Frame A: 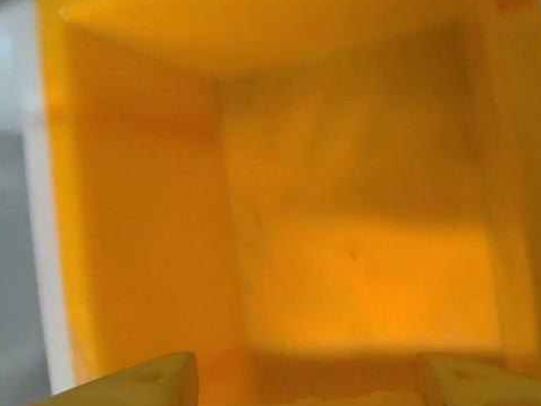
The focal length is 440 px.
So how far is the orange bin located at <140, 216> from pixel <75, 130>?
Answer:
roughly 3.0 cm
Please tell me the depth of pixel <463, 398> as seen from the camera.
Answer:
About 6.8 cm from the camera.
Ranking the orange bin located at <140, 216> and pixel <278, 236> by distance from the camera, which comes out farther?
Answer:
My answer is pixel <278, 236>.
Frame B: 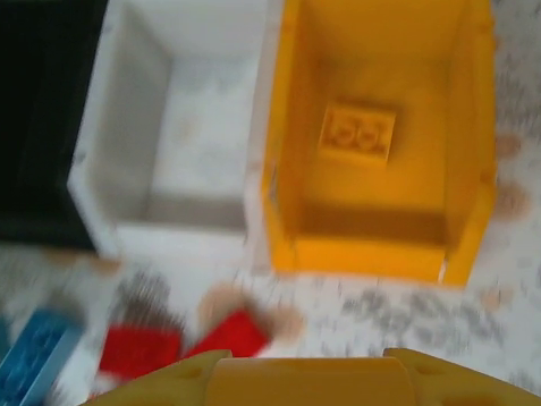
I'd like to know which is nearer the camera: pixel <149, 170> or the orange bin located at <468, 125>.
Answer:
The orange bin located at <468, 125> is in front.
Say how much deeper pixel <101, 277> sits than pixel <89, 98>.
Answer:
Around 5.8 cm deeper.
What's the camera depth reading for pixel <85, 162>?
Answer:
About 27.7 cm.
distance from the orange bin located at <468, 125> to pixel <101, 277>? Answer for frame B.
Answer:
Roughly 28.2 cm.
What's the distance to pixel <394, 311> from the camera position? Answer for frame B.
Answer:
I'd say 29.2 cm.
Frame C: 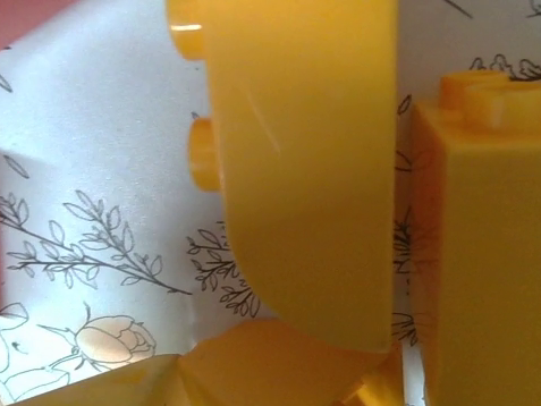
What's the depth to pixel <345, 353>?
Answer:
About 7.8 cm from the camera.
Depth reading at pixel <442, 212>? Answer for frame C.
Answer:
Close to 4.6 cm.
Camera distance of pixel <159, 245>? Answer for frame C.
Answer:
Looks like 9.1 cm.
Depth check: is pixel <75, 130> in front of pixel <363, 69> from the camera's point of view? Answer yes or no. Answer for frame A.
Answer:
yes
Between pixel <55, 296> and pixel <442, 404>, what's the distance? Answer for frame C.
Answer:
Roughly 8.4 cm.
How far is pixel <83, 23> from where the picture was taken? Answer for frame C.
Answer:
Depth: 7.7 cm.
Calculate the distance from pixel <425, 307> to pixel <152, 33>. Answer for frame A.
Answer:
It's about 12.9 cm.
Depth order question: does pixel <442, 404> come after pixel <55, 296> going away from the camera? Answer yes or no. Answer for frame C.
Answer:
no
